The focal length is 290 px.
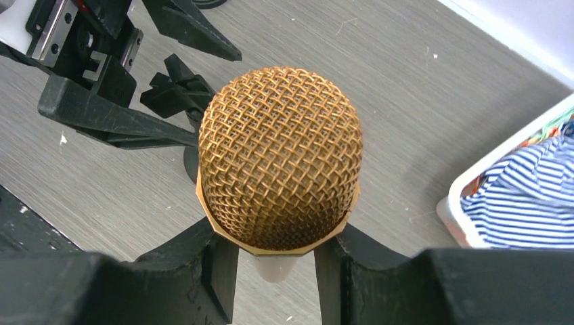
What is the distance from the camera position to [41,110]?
15.7 cm

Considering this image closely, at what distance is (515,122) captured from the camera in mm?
500

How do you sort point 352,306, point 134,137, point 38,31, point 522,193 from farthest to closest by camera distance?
point 522,193 → point 134,137 → point 38,31 → point 352,306

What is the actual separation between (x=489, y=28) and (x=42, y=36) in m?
0.661

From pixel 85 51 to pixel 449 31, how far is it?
1.881 ft

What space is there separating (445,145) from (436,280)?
0.515 m

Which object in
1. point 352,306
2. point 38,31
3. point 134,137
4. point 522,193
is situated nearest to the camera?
point 352,306

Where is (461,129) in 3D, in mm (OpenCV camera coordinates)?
(301, -62, 490)

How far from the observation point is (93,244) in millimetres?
408

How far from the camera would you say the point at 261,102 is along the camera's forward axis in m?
0.077

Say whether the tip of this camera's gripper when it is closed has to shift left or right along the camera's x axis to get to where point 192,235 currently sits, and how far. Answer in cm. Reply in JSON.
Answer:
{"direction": "left", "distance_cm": 2.6}

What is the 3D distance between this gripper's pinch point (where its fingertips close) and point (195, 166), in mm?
314

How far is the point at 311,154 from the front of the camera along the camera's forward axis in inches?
2.98

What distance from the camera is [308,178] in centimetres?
7.6

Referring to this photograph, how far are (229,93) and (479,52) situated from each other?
607mm

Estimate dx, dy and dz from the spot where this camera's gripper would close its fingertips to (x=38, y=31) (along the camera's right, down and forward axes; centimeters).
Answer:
(-13.3, -9.3, 1.2)

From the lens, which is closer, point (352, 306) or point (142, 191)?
point (352, 306)

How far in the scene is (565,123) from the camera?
436 millimetres

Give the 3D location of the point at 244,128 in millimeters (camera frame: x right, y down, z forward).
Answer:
(-10, -10, 76)

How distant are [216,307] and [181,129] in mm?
168

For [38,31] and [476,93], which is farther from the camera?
[476,93]

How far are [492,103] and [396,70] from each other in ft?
0.580

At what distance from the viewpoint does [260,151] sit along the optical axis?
0.247 ft

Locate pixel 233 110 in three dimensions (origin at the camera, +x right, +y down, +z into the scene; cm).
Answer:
(-1.3, -1.5, 7.7)

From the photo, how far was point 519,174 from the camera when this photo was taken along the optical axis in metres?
0.386

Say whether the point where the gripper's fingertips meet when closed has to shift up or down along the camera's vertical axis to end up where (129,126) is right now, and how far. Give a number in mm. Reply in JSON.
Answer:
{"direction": "up", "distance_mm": 45}

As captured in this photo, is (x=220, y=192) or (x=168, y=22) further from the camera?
(x=168, y=22)
